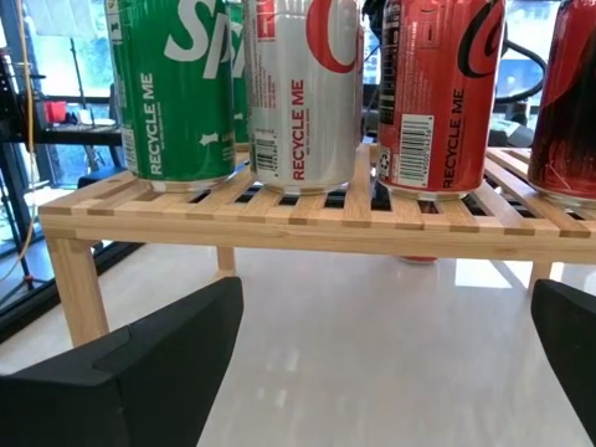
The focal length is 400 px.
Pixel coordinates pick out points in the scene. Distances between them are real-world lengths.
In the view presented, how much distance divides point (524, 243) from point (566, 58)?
0.345ft

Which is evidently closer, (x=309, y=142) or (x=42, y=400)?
(x=42, y=400)

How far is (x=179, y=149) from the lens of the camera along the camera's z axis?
23.4 cm

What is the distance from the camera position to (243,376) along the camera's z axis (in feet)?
1.156

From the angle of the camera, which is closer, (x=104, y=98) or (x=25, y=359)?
(x=25, y=359)

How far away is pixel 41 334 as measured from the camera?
41.4cm

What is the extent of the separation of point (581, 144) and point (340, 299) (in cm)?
31.5

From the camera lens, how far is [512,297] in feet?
1.519

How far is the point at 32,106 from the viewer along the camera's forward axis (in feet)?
7.581

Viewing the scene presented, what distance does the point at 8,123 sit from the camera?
7.259 feet

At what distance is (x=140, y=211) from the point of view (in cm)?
22.1

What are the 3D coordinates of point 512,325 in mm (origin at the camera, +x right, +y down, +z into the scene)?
(230, 110, 408)

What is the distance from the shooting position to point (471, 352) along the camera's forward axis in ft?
1.219

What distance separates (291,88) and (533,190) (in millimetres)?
173

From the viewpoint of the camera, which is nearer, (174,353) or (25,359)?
(174,353)

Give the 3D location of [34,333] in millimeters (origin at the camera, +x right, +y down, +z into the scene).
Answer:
(-257, 108, 416)

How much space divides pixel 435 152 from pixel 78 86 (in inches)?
153.44

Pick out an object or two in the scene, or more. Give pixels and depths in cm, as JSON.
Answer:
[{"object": "shelf", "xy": [371, 224], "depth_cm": 20.3}]
